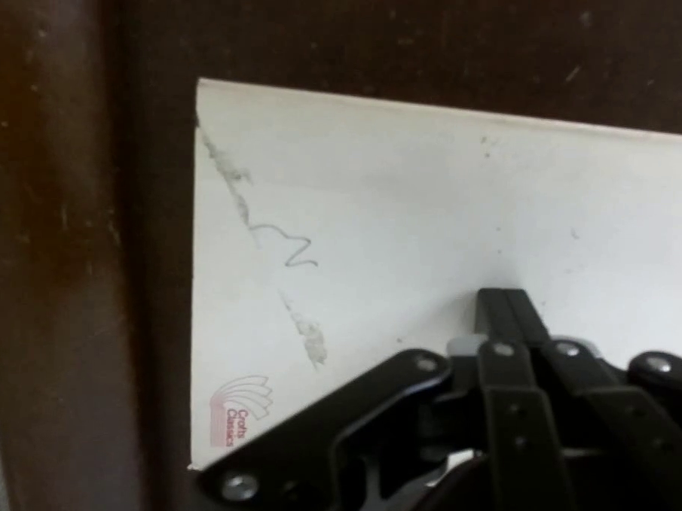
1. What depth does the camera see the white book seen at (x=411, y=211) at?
16.6 centimeters
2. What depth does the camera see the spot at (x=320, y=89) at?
16.0 centimeters
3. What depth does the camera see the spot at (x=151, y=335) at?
18.5 centimeters
